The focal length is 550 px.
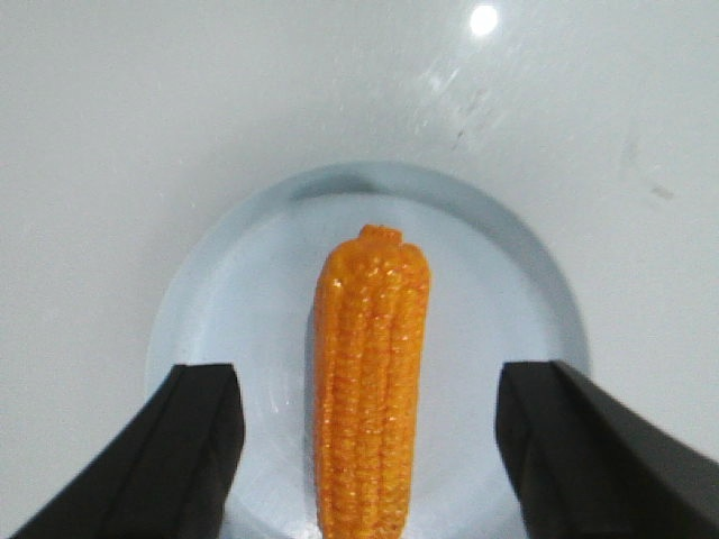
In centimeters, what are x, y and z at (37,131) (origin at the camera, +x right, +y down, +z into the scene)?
(-14.2, -5.6, 24.9)

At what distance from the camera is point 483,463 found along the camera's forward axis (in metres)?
0.241

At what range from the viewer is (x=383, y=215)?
0.246 meters

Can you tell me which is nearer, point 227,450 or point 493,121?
point 227,450

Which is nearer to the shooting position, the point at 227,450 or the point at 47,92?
the point at 227,450

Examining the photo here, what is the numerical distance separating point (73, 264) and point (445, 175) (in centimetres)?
16.9

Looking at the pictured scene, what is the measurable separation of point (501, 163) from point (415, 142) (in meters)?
0.040

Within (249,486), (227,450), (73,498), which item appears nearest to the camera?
(73,498)

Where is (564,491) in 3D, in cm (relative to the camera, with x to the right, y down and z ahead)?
(2.9, 3.3, 7.8)

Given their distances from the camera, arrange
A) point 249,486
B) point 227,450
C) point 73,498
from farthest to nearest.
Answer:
point 249,486 > point 227,450 > point 73,498

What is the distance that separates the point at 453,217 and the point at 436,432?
0.095m

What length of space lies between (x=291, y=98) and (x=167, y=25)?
0.211ft

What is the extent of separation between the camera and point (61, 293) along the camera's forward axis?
9.67 inches

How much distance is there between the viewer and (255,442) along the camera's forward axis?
9.52 inches

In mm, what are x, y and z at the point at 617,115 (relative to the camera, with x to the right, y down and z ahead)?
(116, -63, 248)

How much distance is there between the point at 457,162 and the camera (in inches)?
9.72

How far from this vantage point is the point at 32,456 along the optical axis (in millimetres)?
244

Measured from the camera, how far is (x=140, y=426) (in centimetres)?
9.0

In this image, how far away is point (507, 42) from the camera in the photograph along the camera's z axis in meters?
0.249

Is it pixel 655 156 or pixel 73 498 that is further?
pixel 655 156

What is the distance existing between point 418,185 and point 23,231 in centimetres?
17.7

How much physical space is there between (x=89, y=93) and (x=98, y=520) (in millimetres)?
225

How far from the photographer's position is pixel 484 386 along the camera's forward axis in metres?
0.243
